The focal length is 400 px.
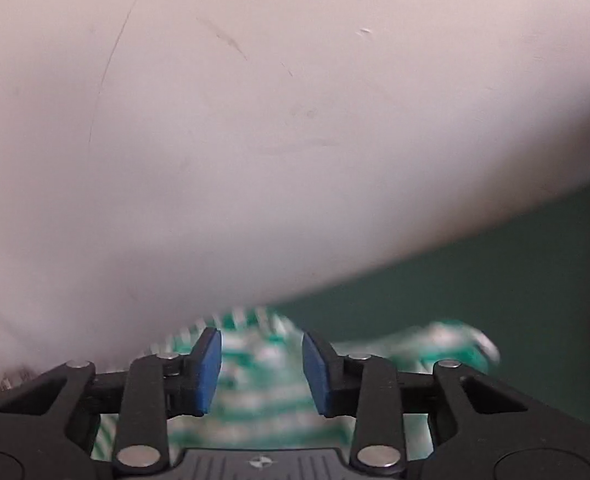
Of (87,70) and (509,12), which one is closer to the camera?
(509,12)

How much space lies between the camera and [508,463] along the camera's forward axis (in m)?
0.050

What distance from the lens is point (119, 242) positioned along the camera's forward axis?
0.391 meters

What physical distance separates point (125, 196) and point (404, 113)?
0.821 ft

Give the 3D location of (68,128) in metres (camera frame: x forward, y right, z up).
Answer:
(0.310, -0.198, 0.099)

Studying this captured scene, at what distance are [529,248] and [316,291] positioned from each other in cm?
18.4

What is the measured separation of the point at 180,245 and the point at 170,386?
306mm

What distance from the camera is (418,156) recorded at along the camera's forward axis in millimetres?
283

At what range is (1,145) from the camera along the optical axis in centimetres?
32.9

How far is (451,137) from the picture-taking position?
0.268m

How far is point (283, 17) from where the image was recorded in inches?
9.22

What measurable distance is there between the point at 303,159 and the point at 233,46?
0.320 feet

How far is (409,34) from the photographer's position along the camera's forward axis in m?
0.229

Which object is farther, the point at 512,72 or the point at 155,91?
the point at 155,91

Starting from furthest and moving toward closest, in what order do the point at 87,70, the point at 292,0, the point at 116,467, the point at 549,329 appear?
1. the point at 87,70
2. the point at 292,0
3. the point at 549,329
4. the point at 116,467

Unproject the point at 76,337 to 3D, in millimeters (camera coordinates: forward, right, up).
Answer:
(544, -329, -150)

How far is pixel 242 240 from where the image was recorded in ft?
1.190
